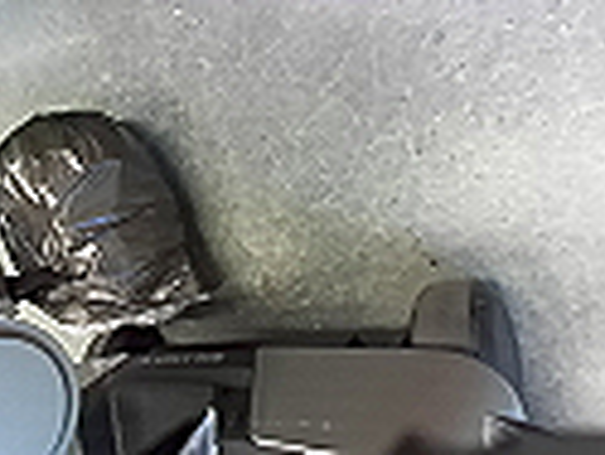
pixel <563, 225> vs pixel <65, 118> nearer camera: pixel <563, 225>
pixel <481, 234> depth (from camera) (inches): 18.2
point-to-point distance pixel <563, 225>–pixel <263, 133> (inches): 13.5
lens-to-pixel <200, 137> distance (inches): 23.6
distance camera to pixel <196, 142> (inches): 23.9
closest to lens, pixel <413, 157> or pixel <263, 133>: pixel <413, 157>
